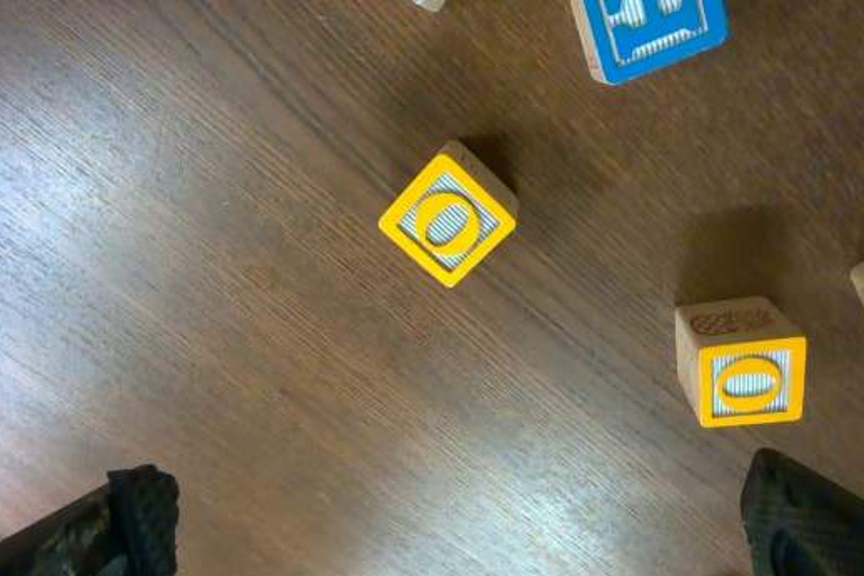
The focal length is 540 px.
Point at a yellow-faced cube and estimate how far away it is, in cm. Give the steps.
Location: (447, 219)
Endpoints: (413, 179), (488, 250)
Apparent size = sqrt((488 - 413)^2 + (250 - 179)^2) = 103 px
Actual size: about 3.0 cm
Distance = focal length * actual size / apparent size = 540 * 3.0 / 103 = 15.7 cm
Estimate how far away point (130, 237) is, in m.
0.21
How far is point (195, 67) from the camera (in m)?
0.18
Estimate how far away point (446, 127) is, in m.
0.18
